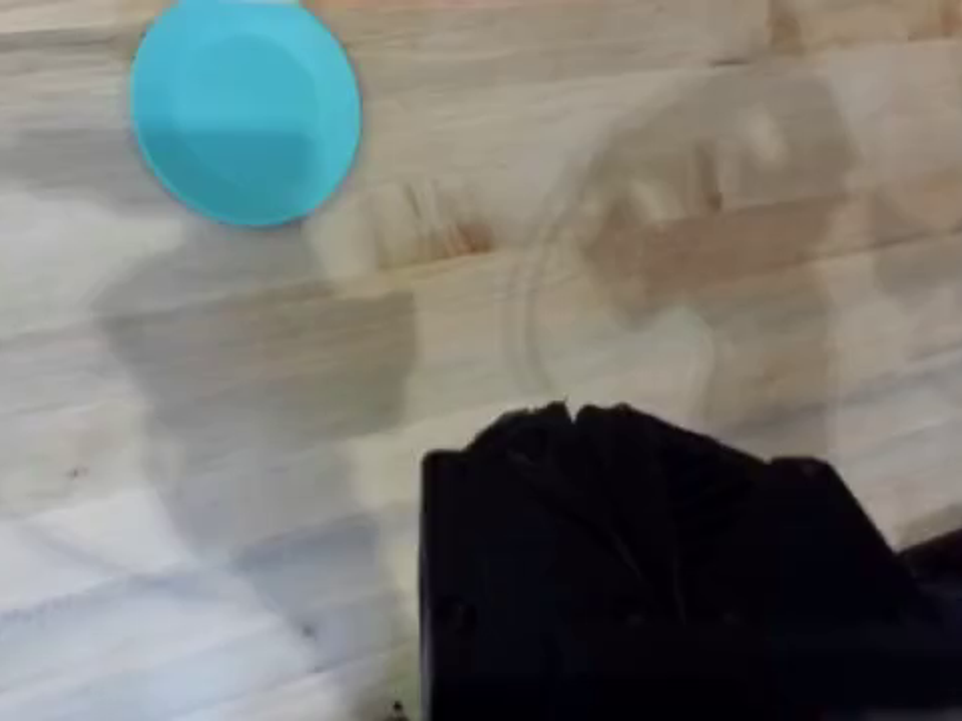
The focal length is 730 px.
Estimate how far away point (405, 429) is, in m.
0.433
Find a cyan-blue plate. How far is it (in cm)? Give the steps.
Pixel: (243, 83)
Edges: (133, 113), (359, 113)
Span in the image = 359 - 133 = 226 px
Actual span ≈ 11.3 cm
Distance = focal length × actual span / span in the image = 730 × 11.3 / 226 = 36.5 cm
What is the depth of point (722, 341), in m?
0.494
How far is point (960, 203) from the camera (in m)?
0.540
